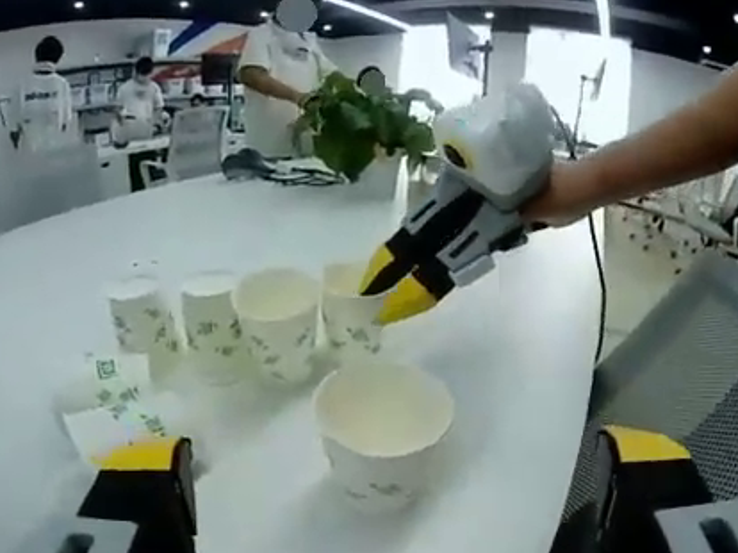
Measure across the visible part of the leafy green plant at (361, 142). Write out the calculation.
Real size ≈ 21.5 cm
Endpoints: (352, 181), (374, 94)
Size in pixels = √((374 − 352)² + (181 − 94)²) = 90 px
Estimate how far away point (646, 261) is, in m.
2.991
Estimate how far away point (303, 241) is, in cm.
63.4
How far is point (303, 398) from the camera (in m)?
0.296
